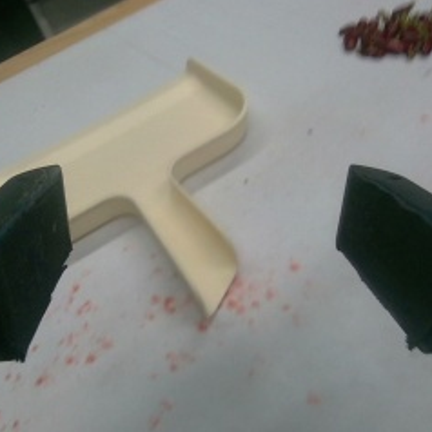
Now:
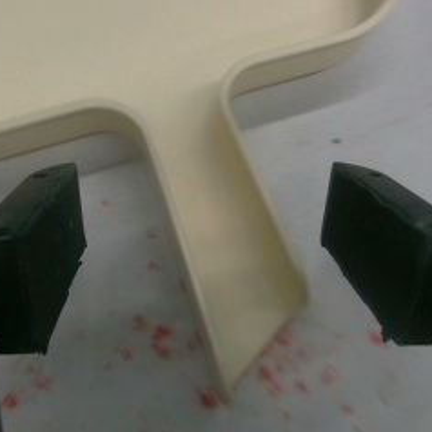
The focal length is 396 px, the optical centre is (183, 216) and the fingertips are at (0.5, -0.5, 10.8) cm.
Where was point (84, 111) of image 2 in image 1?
[105, 201]
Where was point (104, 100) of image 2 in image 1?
[114, 193]
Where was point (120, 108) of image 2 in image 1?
[123, 195]
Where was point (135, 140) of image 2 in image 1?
[134, 212]
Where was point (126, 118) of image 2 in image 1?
[126, 200]
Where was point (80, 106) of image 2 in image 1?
[103, 198]
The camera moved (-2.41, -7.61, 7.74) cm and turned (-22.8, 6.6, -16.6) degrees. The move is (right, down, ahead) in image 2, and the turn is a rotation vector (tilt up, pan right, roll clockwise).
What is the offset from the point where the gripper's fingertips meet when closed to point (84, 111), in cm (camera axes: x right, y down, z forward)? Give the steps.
In image 1: (105, 201)
Lens distortion: small
Without the rotation = (105, 201) rotated by (22.8, -6.6, 16.6) degrees = (78, -3)
Disparity in y = -3 - 111 = -114 px
Pixels from centre = -3 - 216 = -219 px
Depth = (focal length * move down - pixels from centre * move ahead) / disparity = (396 * (-7.61) - (-219) * 7.74) / (-114) = (-3013.56 - (-1695.06)) / (-114) = -1318.5 / (-114) = 11.6 cm
Right of the camera = (x - centre x) * depth / focal length = (84 - 183) * 11.6 / 396 = -2.9 cm
Down from the camera = (y - centre y) * depth / focal length = (111 - 216) * 11.6 / 396 = -3.1 cm
Offset = (right, down, depth) - fingertips = (-2.9, -3.1, 11.6) - (0.5, -0.5, 10.8) = (-3.4, -2.6, 0.8) cm
Is that point where the fingertips would close? no
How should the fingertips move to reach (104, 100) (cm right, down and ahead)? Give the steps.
In image 1: (114, 193)
Lens distortion: small
Without the rotation = (114, 193) rotated by (22.8, -6.6, 16.6) degrees = (90, -10)
Disparity in y = -10 - 100 = -110 px
Pixels from centre = -10 - 216 = -226 px
Depth = (focal length * move down - pixels from centre * move ahead) / disparity = (396 * (-7.61) - (-226) * 7.74) / (-110) = (-3013.56 - (-1749.24)) / (-110) = -1264.32 / (-110) = 11.5 cm
Right of the camera = (x - centre x) * depth / focal length = (104 - 183) * 11.5 / 396 = -2.3 cm
Down from the camera = (y - centre y) * depth / focal length = (100 - 216) * 11.5 / 396 = -3.4 cm
Offset = (right, down, depth) - fingertips = (-2.3, -3.4, 11.5) - (0.5, -0.5, 10.8) = (-2.8, -2.9, 0.7) cm
Is that point where the fingertips would close? no
